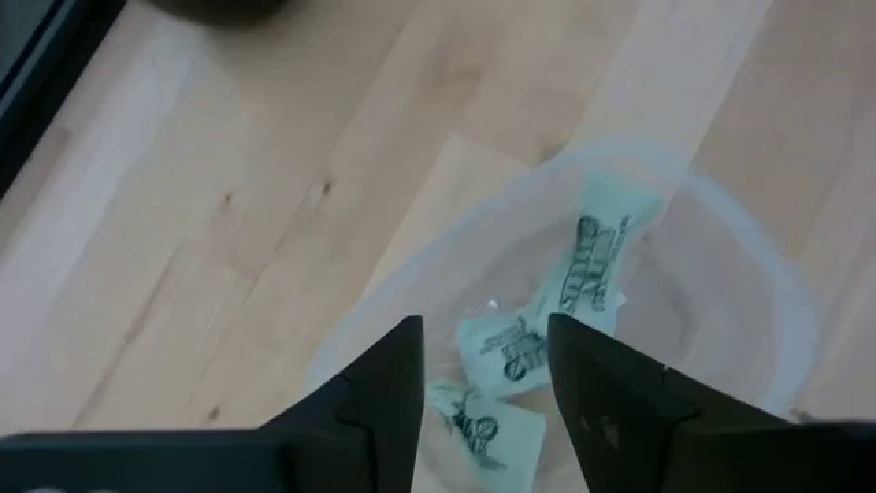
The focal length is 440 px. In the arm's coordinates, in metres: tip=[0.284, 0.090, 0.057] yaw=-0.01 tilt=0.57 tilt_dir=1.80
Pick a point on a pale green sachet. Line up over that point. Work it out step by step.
Pale green sachet: at (497, 429)
Spot straight below the gripper: (493, 333)
Gap right in the picture: about 0.000 m
Gap up in the picture: about -0.035 m
Picture right, in the arm's axes = (cos(yaw), sin(yaw)) = (cos(-0.01), sin(-0.01)) = (1.000, -0.010)
Picture up, in the arm's axes = (-sin(yaw), cos(yaw)) = (0.010, 1.000)
Move = gap right * picture right + gap up * picture up = 0.000 * (1.000, -0.010) + (-0.035) * (0.010, 1.000) = (0.000, -0.035) m
Target = tip + move = (0.284, 0.090) + (0.000, -0.035) = (0.284, 0.055) m
Length of the move = sqrt(0.000^2 + (-0.035)^2) = 0.035 m
Lined up to begin with (within 0.02 m)? 0.035 >= 0.02, so no
